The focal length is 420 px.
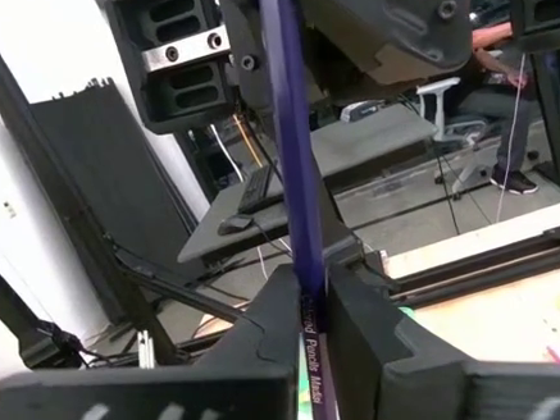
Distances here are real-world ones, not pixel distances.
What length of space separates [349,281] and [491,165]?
345.0 centimetres

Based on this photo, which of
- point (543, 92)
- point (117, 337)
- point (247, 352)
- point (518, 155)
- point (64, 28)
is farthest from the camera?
point (64, 28)

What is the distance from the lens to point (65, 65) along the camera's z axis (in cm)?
340.2

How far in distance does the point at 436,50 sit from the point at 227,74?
0.09 metres

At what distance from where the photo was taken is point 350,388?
0.274 feet

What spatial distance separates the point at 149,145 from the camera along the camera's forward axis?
3.64 m

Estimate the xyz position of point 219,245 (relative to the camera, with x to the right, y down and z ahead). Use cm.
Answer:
(-17.0, 9.9, 117.1)

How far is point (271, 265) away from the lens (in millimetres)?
2928

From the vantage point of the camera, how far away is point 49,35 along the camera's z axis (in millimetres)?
3324

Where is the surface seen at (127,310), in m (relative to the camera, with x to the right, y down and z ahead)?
(-0.271, 0.179, 0.732)

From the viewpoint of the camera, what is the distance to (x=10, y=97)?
620 millimetres

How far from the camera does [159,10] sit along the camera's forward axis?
0.540 ft

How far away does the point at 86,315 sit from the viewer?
10.694ft

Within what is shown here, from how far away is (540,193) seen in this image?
8.301 feet

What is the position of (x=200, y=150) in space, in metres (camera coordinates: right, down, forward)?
(-0.763, -0.572, 3.987)

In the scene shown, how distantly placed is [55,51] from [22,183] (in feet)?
3.76

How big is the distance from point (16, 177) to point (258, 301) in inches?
139.04

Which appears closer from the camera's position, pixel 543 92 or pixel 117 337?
pixel 543 92

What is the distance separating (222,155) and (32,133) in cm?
338.9

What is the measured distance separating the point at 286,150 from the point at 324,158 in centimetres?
113.9

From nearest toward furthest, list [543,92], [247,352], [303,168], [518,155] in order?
[247,352] → [303,168] → [543,92] → [518,155]

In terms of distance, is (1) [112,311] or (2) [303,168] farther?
(1) [112,311]

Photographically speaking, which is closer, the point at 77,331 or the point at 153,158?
the point at 77,331
